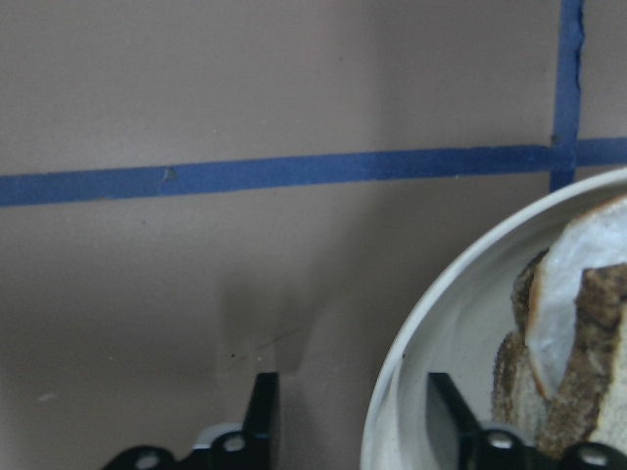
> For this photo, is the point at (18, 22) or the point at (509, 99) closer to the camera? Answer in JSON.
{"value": "point at (18, 22)"}
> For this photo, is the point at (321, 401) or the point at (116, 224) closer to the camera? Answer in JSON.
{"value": "point at (116, 224)"}
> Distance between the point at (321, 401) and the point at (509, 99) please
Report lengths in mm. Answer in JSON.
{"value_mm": 129}
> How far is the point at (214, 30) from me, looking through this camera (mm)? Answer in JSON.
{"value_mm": 140}
